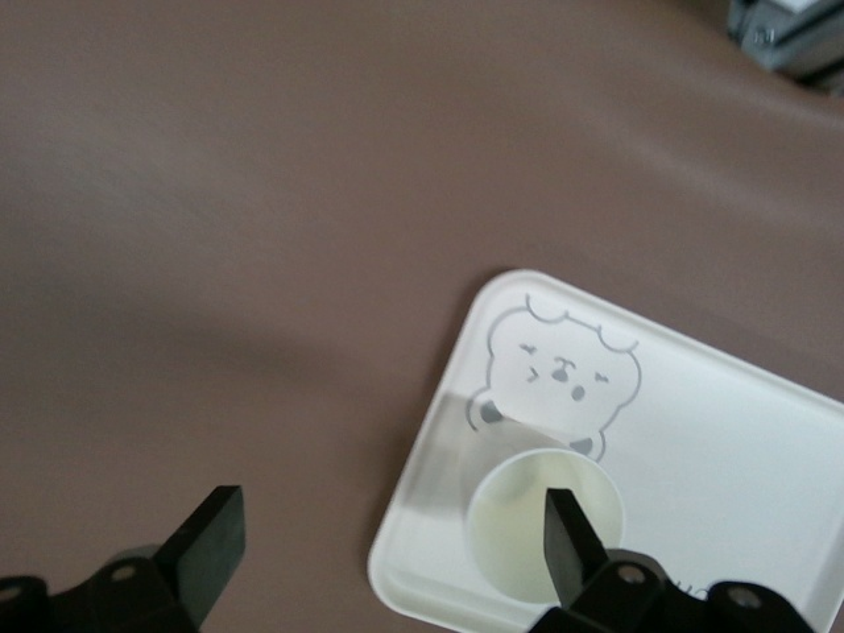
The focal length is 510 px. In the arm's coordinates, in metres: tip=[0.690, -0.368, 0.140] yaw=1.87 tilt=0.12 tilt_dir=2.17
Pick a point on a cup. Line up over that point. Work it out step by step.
Cup: at (511, 462)
Spot straight below the gripper: (382, 414)
Offset right in the picture ≈ 0.054 m
Offset up in the picture ≈ -0.004 m
Picture right, in the arm's axes = (cos(yaw), sin(yaw)) = (cos(1.87), sin(1.87)) = (-0.295, 0.956)
Picture up, in the arm's axes = (-sin(yaw), cos(yaw)) = (-0.956, -0.295)
Move = offset right × picture right + offset up × picture up = 0.054 × (-0.295, 0.956) + (-0.004) × (-0.956, -0.295) = (-0.012, 0.053) m
Target = tip + move = (0.690, -0.368) + (-0.012, 0.053) = (0.678, -0.315) m
Length of the move = √((-0.012)² + 0.053²) = 0.054 m
Lined up already (within 0.02 m)? 0.054 ≥ 0.02, so no
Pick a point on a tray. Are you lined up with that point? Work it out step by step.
Tray: at (719, 451)
Spot straight below the gripper: (382, 414)
Offset right in the picture ≈ 0.216 m
Offset up in the picture ≈ -0.034 m
Picture right, in the arm's axes = (cos(yaw), sin(yaw)) = (cos(1.87), sin(1.87)) = (-0.295, 0.956)
Picture up, in the arm's axes = (-sin(yaw), cos(yaw)) = (-0.956, -0.295)
Move = offset right × picture right + offset up × picture up = 0.216 × (-0.295, 0.956) + (-0.034) × (-0.956, -0.295) = (-0.031, 0.217) m
Target = tip + move = (0.690, -0.368) + (-0.031, 0.217) = (0.659, -0.151) m
Length of the move = √((-0.031)² + 0.217²) = 0.219 m
Lined up (within 0.02 m)? 0.219 ≥ 0.02, so no
